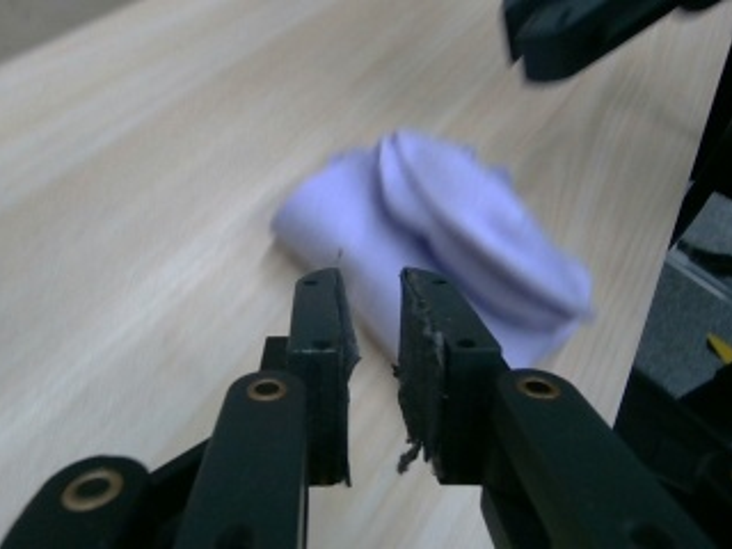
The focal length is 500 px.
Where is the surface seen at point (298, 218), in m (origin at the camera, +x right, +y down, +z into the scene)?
(-0.021, -0.017, 0.149)

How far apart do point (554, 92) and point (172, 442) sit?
0.810ft

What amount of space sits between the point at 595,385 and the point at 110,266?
16.6cm

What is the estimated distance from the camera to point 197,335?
0.456ft

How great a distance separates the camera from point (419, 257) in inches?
5.76

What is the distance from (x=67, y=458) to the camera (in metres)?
0.114

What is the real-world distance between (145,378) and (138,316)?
0.018 metres

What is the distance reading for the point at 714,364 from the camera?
1.089 m

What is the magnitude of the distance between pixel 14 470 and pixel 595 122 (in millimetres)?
283

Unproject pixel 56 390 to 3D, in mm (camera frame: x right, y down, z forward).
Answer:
(-78, 29, 120)

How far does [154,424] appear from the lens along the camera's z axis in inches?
4.89

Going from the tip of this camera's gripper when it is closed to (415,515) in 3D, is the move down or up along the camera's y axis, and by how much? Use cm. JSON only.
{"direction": "down", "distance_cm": 5.9}

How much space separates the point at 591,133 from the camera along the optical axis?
0.258m

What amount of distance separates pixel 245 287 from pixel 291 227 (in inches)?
0.91

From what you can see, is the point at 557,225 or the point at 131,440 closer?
the point at 131,440

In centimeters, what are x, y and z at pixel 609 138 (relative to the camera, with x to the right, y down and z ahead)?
(12.4, -7.0, 26.2)

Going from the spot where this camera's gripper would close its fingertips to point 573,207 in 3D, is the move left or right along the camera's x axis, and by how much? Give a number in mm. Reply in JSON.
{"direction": "right", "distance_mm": 89}

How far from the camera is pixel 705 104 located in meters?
0.318

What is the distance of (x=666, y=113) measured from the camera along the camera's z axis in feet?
0.970

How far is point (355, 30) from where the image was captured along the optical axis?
0.761 ft

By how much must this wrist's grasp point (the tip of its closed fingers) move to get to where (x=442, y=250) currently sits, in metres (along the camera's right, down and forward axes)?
(0.020, -0.014, 0.030)

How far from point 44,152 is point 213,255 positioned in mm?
63

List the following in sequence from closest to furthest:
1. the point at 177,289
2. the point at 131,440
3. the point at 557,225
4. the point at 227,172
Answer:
the point at 131,440 < the point at 177,289 < the point at 227,172 < the point at 557,225

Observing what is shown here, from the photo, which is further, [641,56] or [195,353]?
[641,56]

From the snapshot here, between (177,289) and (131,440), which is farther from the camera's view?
(177,289)

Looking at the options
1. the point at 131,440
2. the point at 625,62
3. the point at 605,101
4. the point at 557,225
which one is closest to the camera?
the point at 131,440

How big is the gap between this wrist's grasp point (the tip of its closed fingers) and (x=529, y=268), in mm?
55
